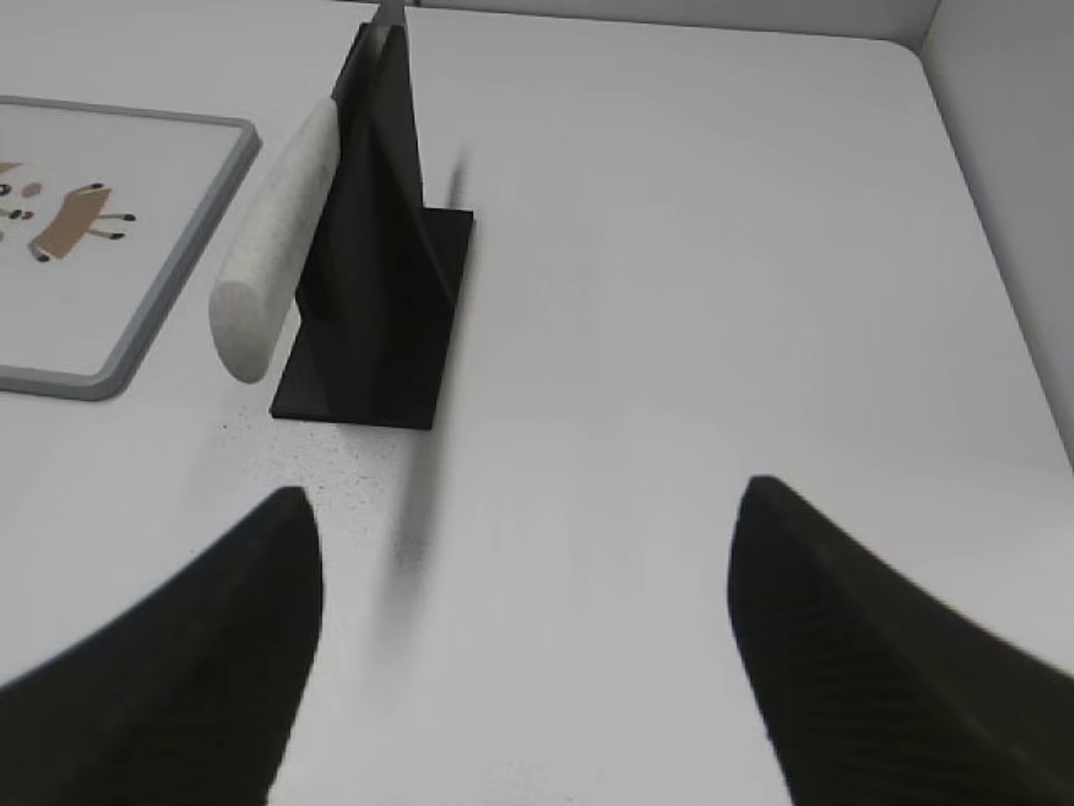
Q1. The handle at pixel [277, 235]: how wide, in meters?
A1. 0.025

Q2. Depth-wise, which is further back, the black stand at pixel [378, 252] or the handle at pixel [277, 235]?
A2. black stand

